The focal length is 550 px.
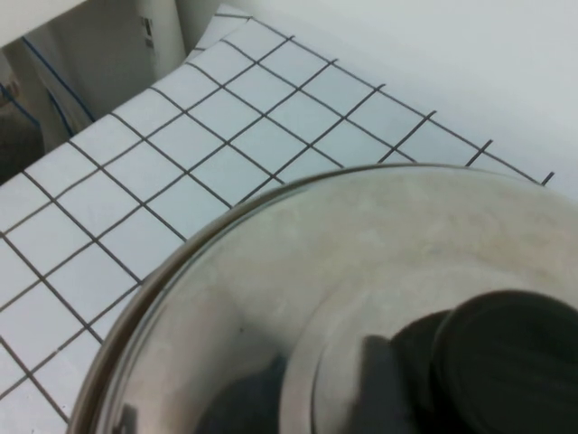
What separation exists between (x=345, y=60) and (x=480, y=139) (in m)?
0.132

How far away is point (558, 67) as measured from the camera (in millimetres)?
365

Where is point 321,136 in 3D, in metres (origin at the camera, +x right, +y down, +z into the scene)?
(0.026, -0.069, 0.413)

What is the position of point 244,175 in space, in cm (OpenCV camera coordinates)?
(-3.1, -3.8, 39.3)

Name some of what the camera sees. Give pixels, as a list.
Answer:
- black knob (509, 362)
- lid (361, 245)

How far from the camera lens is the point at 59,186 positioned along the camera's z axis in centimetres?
38.9

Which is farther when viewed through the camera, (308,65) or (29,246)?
(308,65)

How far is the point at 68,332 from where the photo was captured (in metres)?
0.327

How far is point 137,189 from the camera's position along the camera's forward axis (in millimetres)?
387

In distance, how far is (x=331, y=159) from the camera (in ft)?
1.313

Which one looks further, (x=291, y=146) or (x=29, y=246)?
(x=291, y=146)

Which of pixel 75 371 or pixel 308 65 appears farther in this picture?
pixel 308 65

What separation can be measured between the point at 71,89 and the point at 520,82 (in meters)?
0.785

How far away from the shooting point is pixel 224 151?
0.406 metres

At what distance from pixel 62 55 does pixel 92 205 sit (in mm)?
590

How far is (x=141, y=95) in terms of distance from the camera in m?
0.442

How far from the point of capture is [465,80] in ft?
1.358

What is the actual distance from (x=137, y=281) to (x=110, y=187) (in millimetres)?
81
